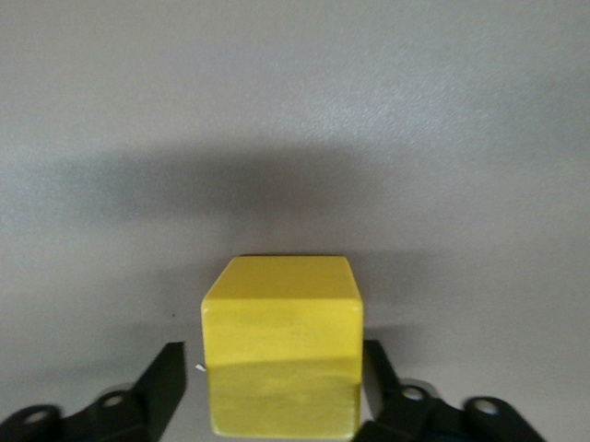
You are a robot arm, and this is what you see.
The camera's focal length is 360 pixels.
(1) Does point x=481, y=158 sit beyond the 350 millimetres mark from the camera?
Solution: no
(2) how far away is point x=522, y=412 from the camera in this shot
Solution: In camera coordinates, point x=522, y=412 has a depth of 168 millimetres.
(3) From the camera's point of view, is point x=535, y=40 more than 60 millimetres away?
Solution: yes
